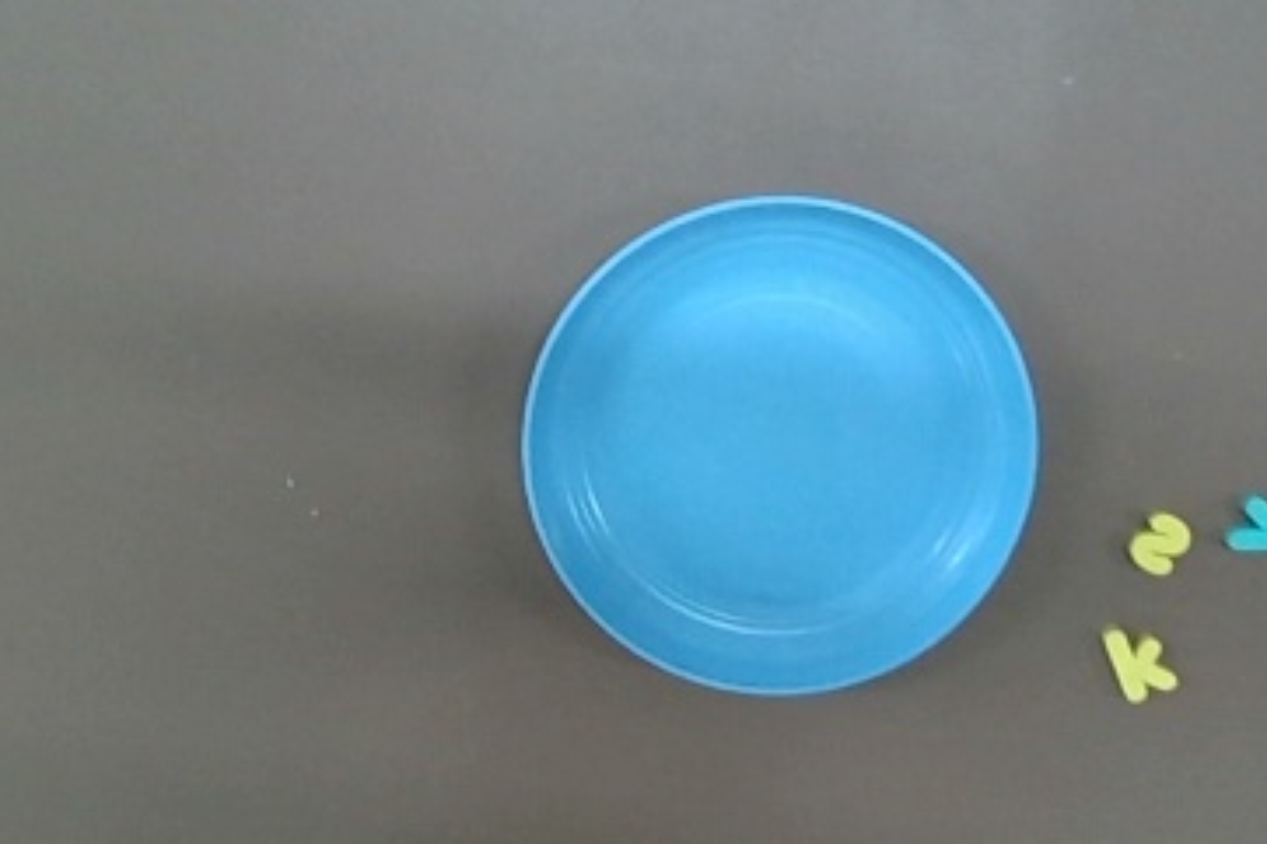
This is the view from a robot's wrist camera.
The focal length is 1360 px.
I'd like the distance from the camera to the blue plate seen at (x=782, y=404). The camera is 53.8 cm from the blue plate seen at (x=782, y=404).
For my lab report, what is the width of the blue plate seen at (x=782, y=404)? Roughly 19.8 cm.
